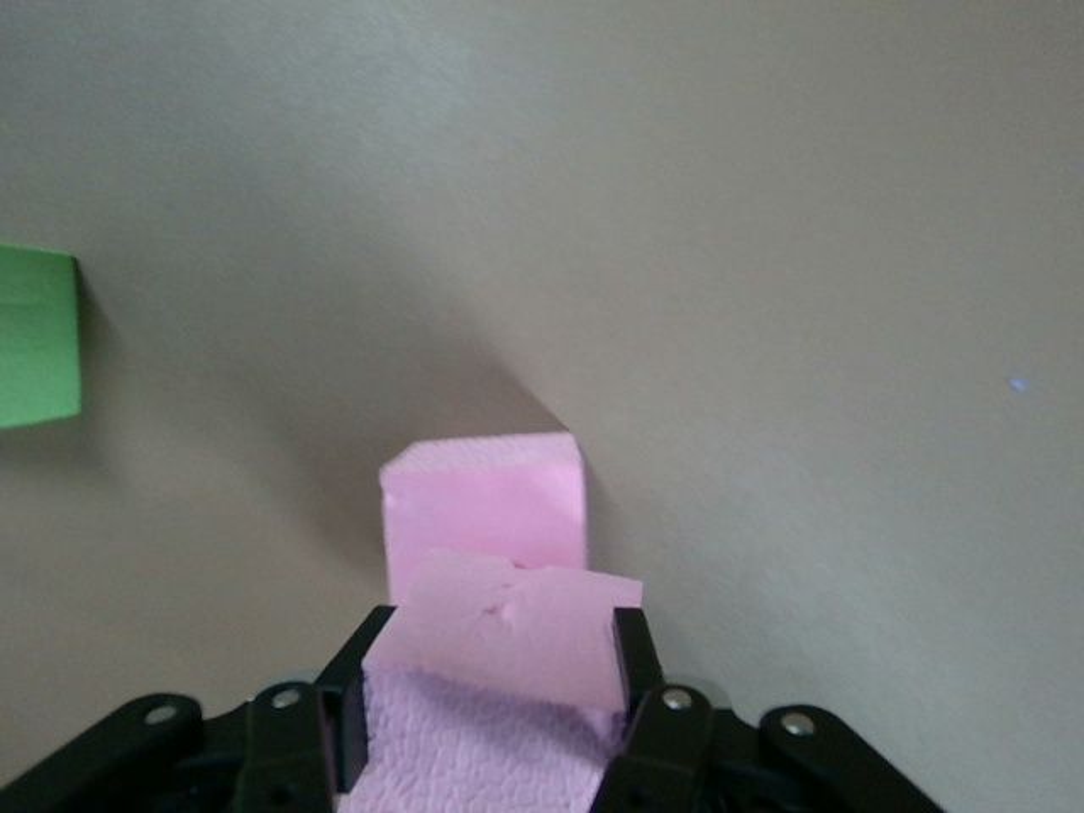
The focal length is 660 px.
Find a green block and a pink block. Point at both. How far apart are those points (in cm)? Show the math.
Green block: pixel (39, 317), depth ≈ 22.7 cm
Pink block: pixel (502, 495), depth ≈ 19.4 cm
Offset in the image plane ≈ 17.3 cm
Depth offset = 22.7 − 19.4 = 3.3 cm
Straight-line distance = √(offset in the image plane² + depth offset²) = √(17.3² + 3.3²) = 17.6 cm
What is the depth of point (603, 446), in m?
0.26
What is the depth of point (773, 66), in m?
0.24
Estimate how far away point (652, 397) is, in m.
0.25
